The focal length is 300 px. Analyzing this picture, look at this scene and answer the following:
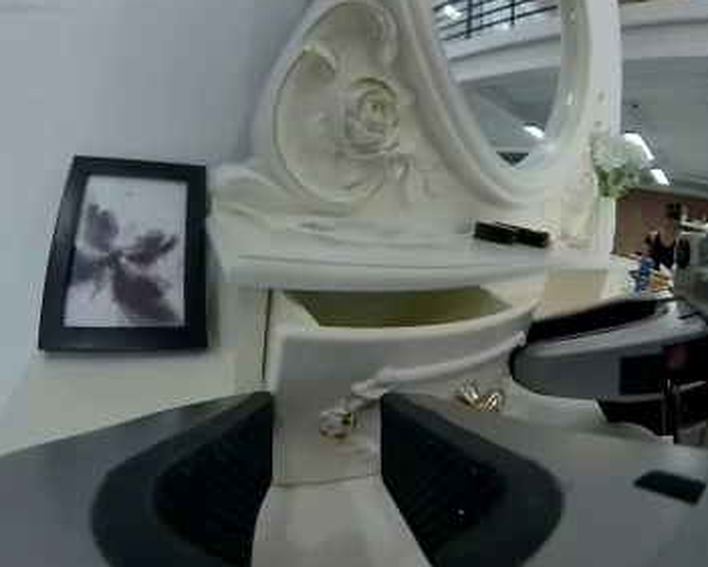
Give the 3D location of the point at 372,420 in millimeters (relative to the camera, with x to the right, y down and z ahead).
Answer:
(8, 54, 116)

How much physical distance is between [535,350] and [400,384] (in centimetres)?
7.8

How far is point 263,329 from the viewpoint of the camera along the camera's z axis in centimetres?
14.6

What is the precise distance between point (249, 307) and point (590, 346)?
0.16 m

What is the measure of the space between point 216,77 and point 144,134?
3.15 inches

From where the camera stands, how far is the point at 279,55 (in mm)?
228

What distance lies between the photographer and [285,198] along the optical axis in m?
0.23

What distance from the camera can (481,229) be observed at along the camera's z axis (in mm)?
336

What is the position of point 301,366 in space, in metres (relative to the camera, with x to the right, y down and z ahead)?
(-0.017, 0.028, 0.101)

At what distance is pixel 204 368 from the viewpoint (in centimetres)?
18.4

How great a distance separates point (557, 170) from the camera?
0.43 metres

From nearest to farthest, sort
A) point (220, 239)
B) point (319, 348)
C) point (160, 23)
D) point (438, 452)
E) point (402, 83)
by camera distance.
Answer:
point (438, 452)
point (319, 348)
point (220, 239)
point (160, 23)
point (402, 83)

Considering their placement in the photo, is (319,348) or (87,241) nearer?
(319,348)

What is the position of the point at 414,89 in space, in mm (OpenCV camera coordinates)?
(62, -184, 256)

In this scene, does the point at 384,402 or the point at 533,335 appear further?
the point at 533,335

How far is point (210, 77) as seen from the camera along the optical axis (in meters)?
0.21

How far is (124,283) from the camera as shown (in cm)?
17.7

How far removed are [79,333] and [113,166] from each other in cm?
13.4

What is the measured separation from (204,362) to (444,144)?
0.981 ft

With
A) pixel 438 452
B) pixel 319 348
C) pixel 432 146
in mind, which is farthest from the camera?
pixel 432 146

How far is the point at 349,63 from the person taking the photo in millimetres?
219

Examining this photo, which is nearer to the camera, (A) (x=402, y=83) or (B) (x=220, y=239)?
(B) (x=220, y=239)

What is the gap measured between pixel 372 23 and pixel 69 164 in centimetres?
28.3
